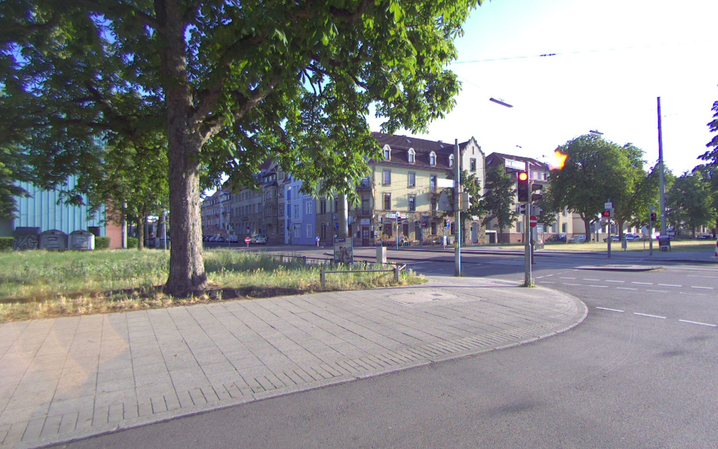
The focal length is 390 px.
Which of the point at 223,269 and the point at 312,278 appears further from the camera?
the point at 223,269

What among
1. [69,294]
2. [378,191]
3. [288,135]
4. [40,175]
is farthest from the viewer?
[378,191]

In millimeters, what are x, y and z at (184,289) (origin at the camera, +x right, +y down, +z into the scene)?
(-3361, 1193, 7578)

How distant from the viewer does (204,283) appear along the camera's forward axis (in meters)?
7.93

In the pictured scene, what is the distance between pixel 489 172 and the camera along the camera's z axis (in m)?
51.0

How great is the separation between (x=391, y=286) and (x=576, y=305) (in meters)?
3.83

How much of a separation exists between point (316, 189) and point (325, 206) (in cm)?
5145

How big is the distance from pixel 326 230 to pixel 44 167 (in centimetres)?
5205

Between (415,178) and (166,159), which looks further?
(415,178)

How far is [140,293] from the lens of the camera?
23.7 ft

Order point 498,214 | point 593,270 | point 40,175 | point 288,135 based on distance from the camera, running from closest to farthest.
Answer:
point 40,175, point 288,135, point 593,270, point 498,214

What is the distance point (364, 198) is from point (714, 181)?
37.5m

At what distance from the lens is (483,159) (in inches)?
3055

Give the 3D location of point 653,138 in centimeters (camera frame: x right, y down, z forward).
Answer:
(2306, -649, 3039)

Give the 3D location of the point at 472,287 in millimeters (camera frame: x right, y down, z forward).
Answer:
(2722, 1455, 9344)

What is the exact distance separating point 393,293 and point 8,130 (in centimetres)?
992

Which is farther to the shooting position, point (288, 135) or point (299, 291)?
point (288, 135)

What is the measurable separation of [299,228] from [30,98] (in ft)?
200

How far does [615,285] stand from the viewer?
424 inches

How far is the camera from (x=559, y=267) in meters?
15.4

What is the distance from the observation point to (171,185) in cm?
764

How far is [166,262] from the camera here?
25.3ft

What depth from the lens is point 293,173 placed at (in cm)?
1246
